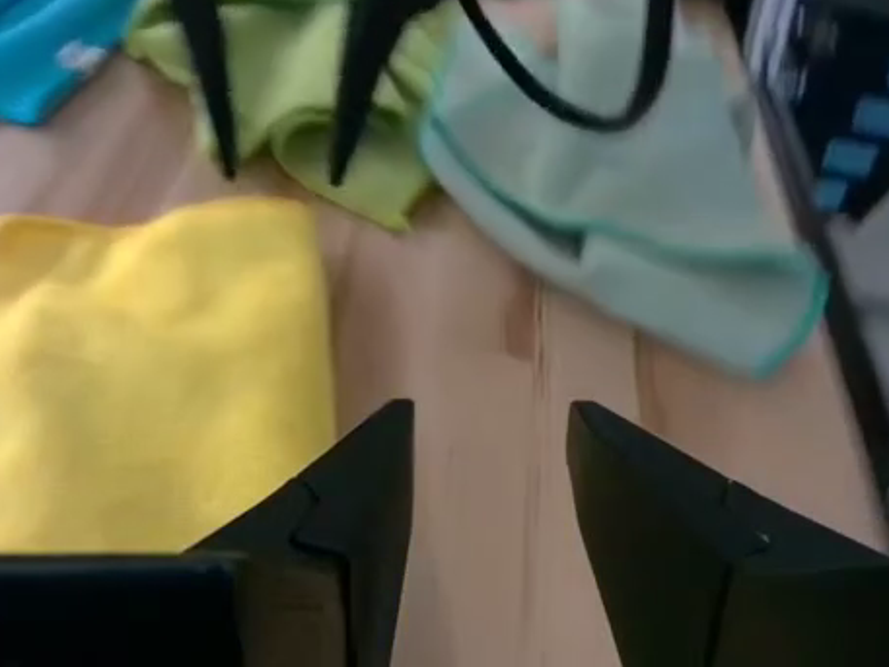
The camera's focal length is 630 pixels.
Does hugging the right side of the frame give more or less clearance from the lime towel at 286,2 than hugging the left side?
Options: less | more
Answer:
more
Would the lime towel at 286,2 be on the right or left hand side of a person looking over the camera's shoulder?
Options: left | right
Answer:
left
